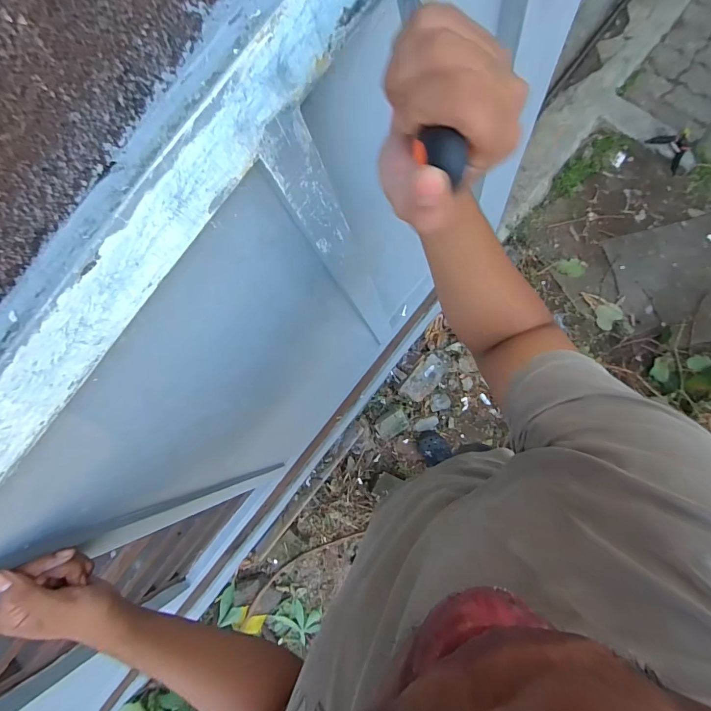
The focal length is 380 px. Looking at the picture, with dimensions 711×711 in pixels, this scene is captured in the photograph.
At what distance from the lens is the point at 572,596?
212mm

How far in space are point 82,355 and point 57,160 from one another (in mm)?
127

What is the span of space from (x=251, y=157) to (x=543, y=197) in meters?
1.64

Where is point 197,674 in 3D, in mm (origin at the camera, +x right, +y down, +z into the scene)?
(-175, 353, 422)

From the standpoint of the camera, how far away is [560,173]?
5.169 feet

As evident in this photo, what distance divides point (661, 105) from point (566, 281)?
0.80m

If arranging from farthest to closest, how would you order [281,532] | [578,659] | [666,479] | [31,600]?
[281,532] > [31,600] > [666,479] > [578,659]

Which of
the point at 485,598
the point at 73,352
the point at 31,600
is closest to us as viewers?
the point at 485,598

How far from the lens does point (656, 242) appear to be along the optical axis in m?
1.53

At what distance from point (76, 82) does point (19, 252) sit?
0.316ft

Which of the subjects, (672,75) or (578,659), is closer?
(578,659)

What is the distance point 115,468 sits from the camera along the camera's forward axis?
0.42 metres

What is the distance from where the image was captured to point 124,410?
36.2 centimetres

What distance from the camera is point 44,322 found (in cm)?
23.2

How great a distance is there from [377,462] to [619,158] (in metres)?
1.59

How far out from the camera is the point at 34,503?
336 millimetres

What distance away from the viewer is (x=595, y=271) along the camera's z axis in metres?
1.55

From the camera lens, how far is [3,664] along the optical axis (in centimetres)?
58.1

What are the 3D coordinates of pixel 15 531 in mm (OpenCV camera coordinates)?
(-303, 157, 341)

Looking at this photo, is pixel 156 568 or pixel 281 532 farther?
pixel 281 532

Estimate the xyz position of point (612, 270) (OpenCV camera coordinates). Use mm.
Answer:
(1039, -342, 1544)

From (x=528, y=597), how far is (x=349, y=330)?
59.7cm

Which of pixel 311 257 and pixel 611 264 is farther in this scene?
pixel 611 264
